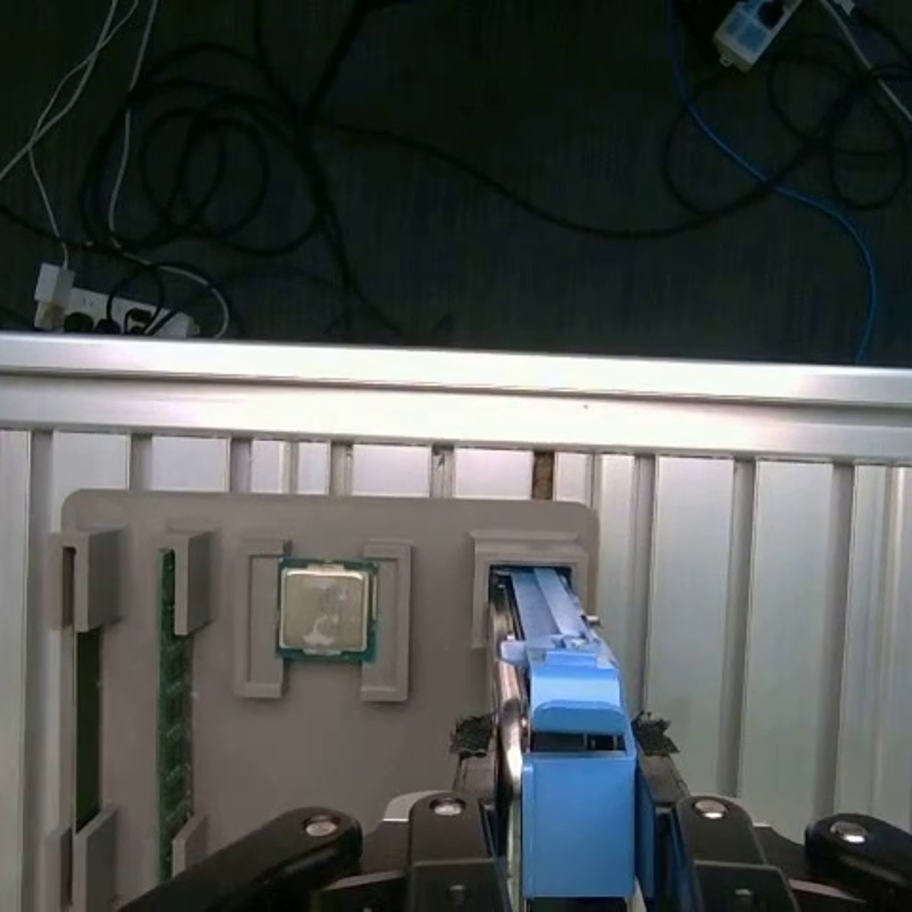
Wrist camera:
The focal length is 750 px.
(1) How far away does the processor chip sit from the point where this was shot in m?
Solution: 0.276 meters.
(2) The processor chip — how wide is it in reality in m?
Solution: 0.035 meters.
